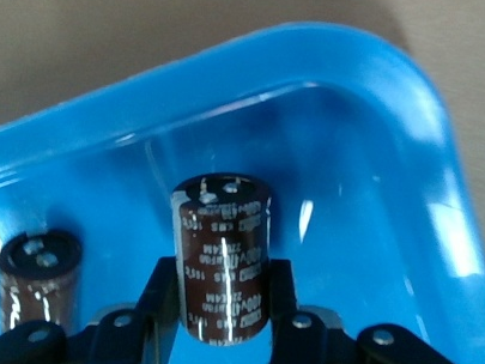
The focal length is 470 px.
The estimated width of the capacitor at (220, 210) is 27mm.
